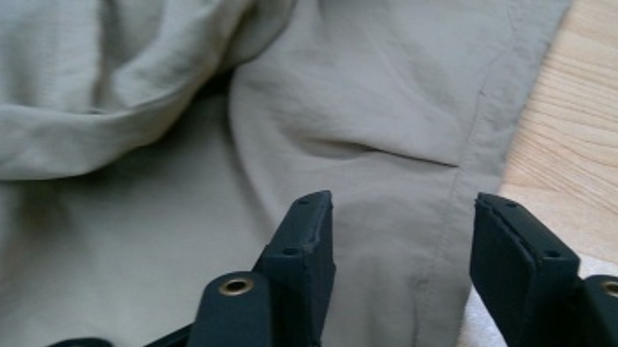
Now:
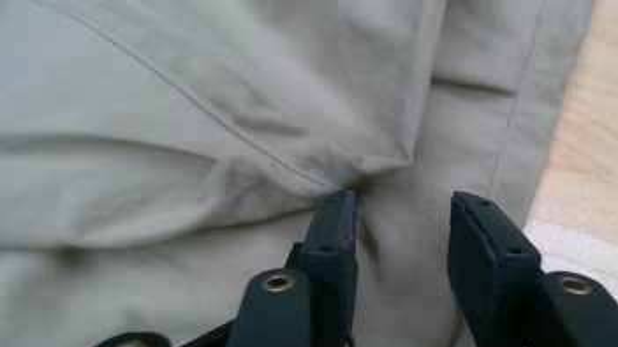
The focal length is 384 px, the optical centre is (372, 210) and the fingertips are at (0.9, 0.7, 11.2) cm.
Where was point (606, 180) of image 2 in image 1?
[575, 197]
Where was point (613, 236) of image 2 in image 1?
[582, 247]
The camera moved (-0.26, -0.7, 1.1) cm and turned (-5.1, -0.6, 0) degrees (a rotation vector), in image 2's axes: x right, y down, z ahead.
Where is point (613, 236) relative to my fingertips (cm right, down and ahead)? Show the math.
In image 1: (582, 247)
Lens distortion: small
Without the rotation = (582, 247) rotated by (5.1, 0.6, 0) degrees = (586, 213)
Shift in x = 586 - 613 = -27 px
Pixels from centre = 586 - 372 = 214 px
Depth = (focal length * move right - pixels from centre * move ahead) / shift = (384 * (-0.26) - 214 * 1.1) / (-27) = (-99.84 - 235.4) / (-27) = -335.24 / (-27) = 12.4 cm
Right of the camera = (x - centre x) * depth / focal length = (613 - 372) * 12.4 / 384 = 7.8 cm
Down from the camera = (y - centre y) * depth / focal length = (236 - 210) * 12.4 / 384 = 0.8 cm
Offset = (right, down, depth) - fingertips = (7.8, 0.8, 12.4) - (0.9, 0.7, 11.2) = (6.9, 0.1, 1.2) cm
Is that point where the fingertips would close? no
